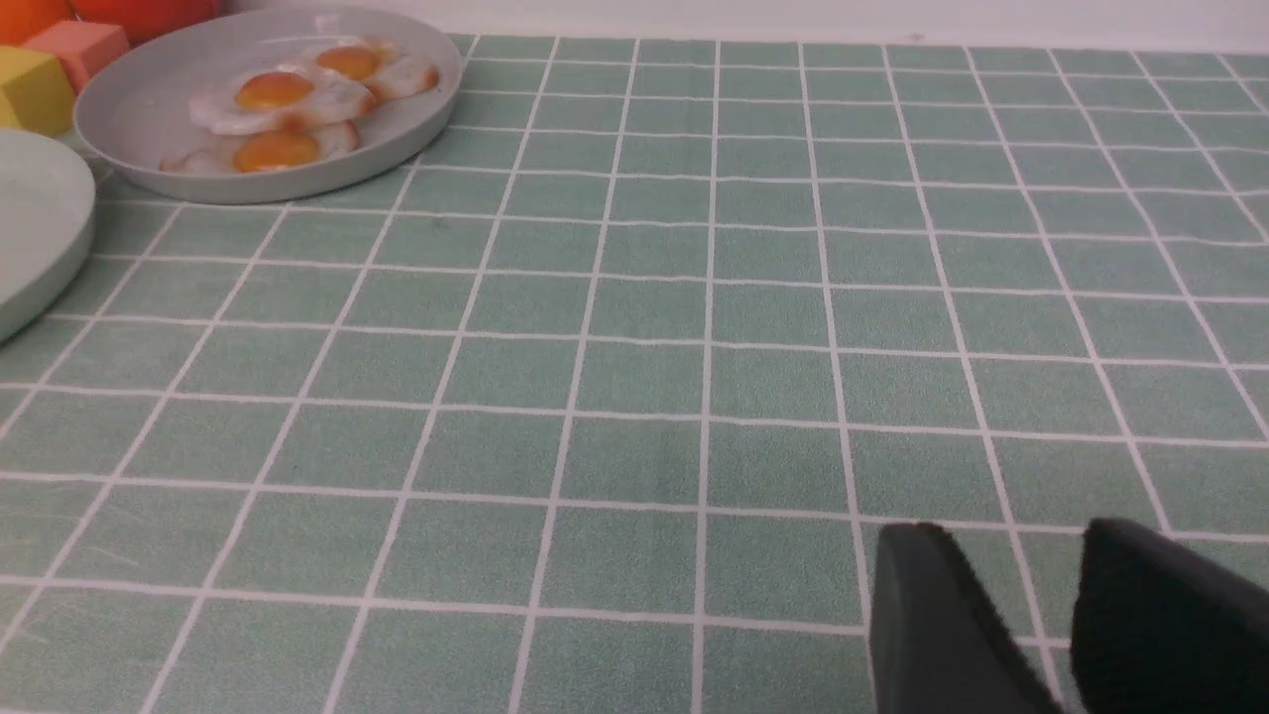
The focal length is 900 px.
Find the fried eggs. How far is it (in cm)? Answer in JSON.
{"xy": [269, 94], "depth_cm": 44.9}
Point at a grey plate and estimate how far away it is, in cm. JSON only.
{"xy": [128, 120], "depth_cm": 45.3}
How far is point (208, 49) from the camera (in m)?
0.50
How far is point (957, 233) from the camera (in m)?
0.39
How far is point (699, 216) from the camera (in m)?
0.40
